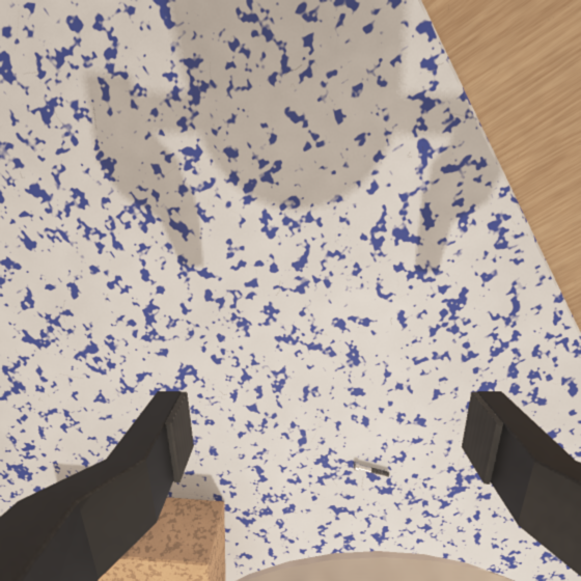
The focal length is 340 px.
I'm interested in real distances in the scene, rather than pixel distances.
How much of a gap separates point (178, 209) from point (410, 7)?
12.7 centimetres

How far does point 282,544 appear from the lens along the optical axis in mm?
219

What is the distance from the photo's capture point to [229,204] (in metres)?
0.161

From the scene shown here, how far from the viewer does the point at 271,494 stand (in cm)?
20.8

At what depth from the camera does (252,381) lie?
0.612ft

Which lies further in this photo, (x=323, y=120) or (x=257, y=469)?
(x=257, y=469)

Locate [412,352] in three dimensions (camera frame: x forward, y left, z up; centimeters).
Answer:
(17.7, -6.3, -3.2)

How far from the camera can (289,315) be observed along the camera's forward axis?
17.5 centimetres

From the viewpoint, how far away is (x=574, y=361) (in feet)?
0.572

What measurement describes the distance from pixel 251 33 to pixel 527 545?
1.030 feet

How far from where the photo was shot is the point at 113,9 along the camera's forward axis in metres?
0.141

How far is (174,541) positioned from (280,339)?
124 millimetres

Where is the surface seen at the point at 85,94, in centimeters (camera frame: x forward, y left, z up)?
(15.0, 9.0, 8.6)

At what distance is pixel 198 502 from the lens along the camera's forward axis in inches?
8.21

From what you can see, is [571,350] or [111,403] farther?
[111,403]

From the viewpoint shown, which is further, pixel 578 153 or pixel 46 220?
pixel 578 153

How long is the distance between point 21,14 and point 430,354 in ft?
0.784

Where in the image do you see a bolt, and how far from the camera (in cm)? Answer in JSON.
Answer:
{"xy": [370, 469], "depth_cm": 19.5}
